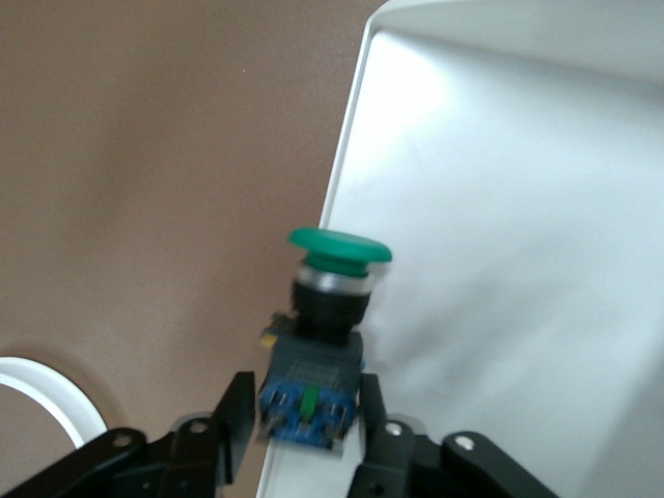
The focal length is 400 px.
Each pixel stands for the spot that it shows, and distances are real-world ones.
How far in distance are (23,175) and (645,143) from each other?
38.2 centimetres

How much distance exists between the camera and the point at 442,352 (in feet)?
0.656

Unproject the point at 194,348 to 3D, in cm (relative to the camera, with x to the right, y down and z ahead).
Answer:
(-10.3, 7.2, 29.4)

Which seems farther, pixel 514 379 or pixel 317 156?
pixel 317 156

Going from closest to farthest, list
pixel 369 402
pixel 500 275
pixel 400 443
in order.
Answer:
pixel 400 443 → pixel 369 402 → pixel 500 275

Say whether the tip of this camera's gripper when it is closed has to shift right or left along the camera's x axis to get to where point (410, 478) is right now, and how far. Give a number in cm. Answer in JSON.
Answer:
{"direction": "right", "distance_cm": 3.0}

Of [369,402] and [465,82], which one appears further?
[465,82]

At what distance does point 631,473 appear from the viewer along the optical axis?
0.672ft

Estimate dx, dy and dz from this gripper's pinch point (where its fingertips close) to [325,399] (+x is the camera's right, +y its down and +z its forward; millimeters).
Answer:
(8, -7, -24)

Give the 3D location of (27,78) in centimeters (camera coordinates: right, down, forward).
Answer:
(-21.2, -11.9, 27.5)

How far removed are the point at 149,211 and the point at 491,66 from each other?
230 millimetres

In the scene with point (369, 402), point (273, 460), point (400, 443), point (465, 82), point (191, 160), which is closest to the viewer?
point (400, 443)

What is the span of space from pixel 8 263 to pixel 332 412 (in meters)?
0.308

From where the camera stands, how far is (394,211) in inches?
7.08

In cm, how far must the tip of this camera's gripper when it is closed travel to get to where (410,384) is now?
6.5

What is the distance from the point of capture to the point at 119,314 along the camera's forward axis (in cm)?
30.1

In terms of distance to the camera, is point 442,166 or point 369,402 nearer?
point 369,402

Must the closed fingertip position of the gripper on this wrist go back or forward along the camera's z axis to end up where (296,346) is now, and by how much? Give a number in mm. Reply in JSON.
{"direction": "back", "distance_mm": 20}

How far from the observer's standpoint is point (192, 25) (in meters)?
0.249

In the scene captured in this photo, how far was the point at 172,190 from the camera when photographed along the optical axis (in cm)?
27.3

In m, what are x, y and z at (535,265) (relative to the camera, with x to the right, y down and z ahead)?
(0.094, 0.007, 0.186)

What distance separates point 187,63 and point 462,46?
17.6 cm

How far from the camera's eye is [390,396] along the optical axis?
20.7 centimetres

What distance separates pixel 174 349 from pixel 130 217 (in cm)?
10.1

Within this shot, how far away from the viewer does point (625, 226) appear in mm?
180

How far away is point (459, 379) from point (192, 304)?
18.7cm

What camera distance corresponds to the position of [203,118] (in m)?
0.259
